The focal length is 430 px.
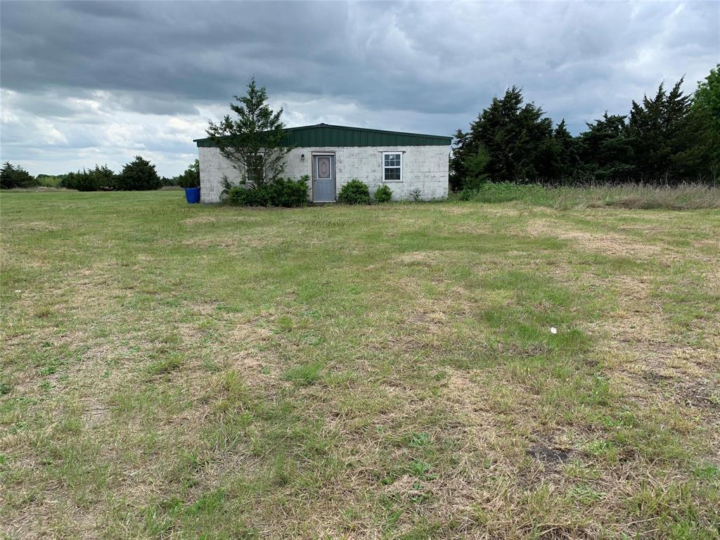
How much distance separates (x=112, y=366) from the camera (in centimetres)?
323

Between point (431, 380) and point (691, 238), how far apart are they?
8.27 m

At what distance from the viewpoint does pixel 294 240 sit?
28.2 ft

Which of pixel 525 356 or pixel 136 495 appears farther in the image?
pixel 525 356

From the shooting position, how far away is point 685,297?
4.79 meters

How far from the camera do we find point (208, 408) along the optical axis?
268cm

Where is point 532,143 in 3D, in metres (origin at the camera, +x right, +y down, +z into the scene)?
(9.39, -6.90, 23.28)

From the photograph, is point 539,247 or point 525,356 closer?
point 525,356

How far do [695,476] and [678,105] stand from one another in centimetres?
3001

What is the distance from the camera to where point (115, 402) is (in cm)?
274

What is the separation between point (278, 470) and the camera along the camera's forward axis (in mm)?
2117

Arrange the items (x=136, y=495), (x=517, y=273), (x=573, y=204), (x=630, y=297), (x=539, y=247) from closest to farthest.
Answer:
(x=136, y=495) < (x=630, y=297) < (x=517, y=273) < (x=539, y=247) < (x=573, y=204)

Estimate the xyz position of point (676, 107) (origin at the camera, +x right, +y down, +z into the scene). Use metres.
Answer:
(18.18, -9.32, 24.62)

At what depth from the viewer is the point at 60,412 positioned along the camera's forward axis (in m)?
2.63

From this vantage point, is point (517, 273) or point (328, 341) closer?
point (328, 341)

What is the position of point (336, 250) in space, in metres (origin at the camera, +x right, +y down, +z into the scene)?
(-0.42, -0.34, 7.62)

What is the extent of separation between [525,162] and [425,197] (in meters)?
9.19

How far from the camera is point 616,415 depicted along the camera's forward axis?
2557 millimetres

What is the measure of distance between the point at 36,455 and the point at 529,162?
80.9 ft

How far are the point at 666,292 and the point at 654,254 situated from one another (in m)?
2.43

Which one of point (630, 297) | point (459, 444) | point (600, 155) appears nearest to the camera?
point (459, 444)

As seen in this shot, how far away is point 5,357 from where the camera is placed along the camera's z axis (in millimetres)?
3373

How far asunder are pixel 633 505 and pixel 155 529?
6.75 ft
